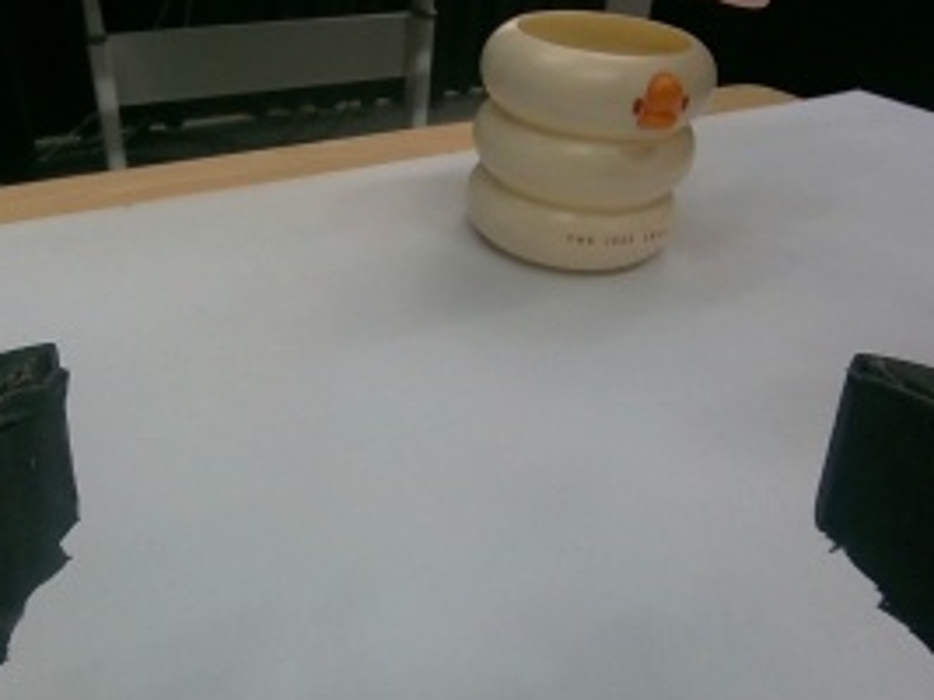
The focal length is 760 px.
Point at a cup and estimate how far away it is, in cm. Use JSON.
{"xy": [599, 78], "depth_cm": 30.2}
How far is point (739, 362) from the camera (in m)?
0.304
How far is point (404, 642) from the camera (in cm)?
19.6
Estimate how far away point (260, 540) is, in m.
0.220
